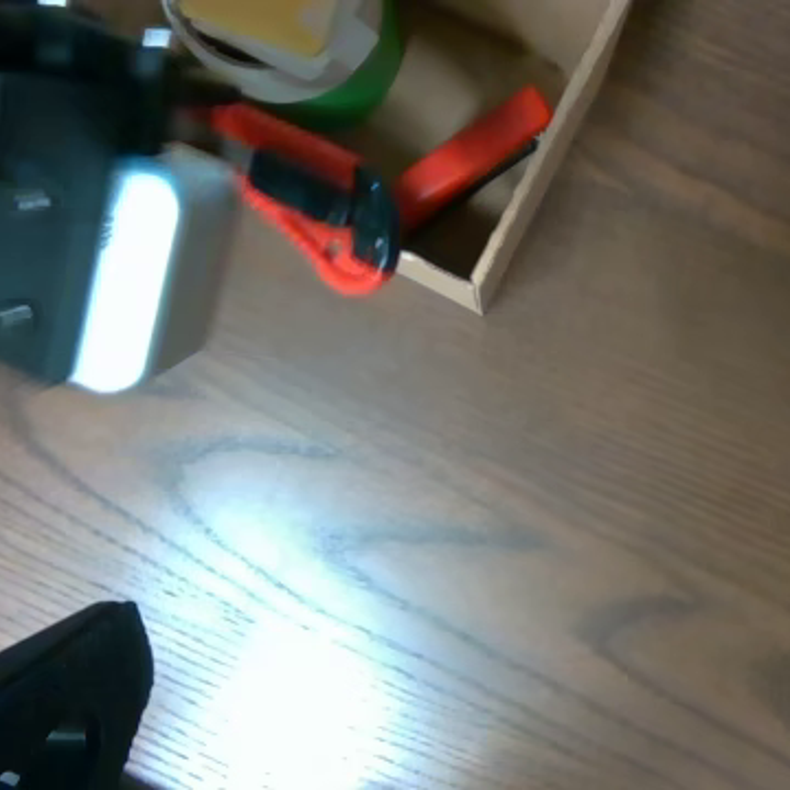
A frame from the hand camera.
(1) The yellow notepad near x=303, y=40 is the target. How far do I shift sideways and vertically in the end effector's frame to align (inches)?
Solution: left 2.7 in and up 3.2 in
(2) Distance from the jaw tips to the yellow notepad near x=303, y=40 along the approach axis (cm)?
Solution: 22.4 cm
